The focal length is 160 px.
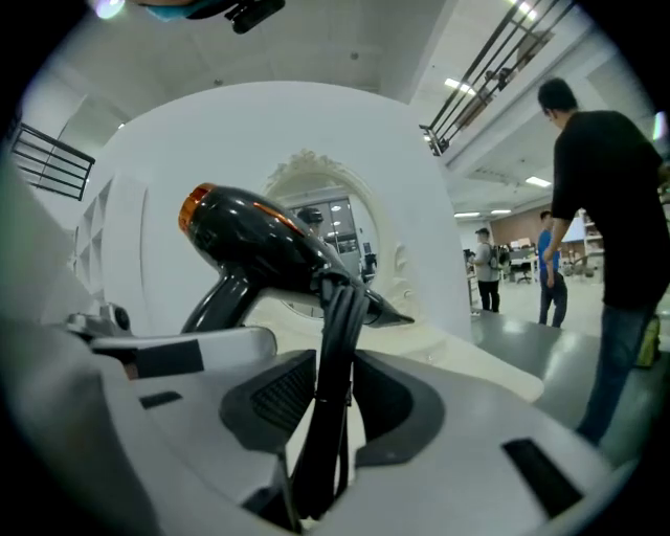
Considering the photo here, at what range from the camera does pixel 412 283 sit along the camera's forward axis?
549mm

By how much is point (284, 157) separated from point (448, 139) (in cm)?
337.5

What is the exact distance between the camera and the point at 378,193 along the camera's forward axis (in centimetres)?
55.4

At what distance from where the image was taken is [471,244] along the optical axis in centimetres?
373.6

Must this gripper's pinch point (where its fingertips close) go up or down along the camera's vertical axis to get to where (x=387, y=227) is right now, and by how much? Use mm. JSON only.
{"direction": "up", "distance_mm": 205}

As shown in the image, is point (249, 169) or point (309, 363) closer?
point (309, 363)

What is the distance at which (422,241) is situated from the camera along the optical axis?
1.884ft

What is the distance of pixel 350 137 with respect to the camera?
55.3 cm

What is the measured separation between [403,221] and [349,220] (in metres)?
0.210

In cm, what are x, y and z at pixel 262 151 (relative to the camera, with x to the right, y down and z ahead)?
(-29.7, -48.1, 52.0)

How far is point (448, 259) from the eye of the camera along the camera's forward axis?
59.3 cm

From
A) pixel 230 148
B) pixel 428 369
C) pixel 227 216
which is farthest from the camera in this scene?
pixel 230 148

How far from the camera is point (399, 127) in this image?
59.5cm

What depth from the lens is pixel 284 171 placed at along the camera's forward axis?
20.45 inches

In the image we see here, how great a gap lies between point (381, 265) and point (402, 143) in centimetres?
58.9

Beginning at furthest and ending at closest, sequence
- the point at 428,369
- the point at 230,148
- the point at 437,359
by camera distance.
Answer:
the point at 230,148 > the point at 437,359 > the point at 428,369

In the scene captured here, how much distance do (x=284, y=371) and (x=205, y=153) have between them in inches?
36.20

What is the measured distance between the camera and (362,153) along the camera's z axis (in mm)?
554

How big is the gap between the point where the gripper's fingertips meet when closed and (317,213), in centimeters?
54.3

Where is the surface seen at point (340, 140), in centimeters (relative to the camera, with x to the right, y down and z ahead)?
(2.2, -53.2, 54.6)

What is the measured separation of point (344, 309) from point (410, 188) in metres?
0.671

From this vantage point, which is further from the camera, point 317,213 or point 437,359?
point 317,213

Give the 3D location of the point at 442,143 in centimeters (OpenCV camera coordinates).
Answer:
(198.3, -233.8, 213.9)

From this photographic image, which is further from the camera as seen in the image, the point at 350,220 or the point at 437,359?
the point at 350,220

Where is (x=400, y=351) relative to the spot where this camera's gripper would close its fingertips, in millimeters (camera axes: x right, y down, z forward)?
(200, 190, 314)

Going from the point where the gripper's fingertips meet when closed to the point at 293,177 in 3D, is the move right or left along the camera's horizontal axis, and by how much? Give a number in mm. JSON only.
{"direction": "left", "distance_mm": 152}

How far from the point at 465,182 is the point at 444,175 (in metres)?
0.567
